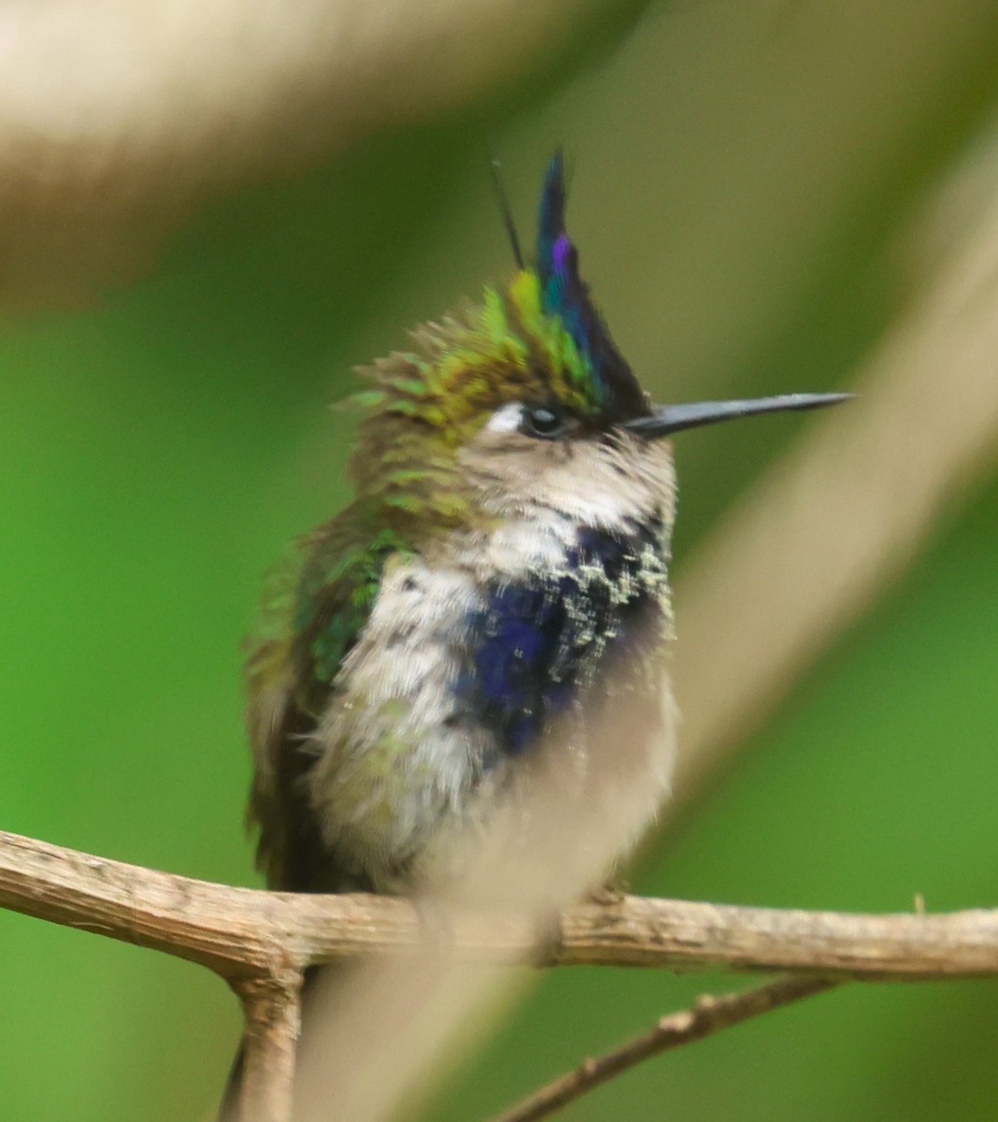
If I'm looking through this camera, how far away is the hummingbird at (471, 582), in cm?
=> 13.2 cm
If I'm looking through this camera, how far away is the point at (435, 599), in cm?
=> 13.1 cm
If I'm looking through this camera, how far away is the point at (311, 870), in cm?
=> 13.8 cm
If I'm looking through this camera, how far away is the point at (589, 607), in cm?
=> 13.2 cm
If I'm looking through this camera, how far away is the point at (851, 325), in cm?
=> 17.0 cm
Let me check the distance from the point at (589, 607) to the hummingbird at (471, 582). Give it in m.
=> 0.008 m
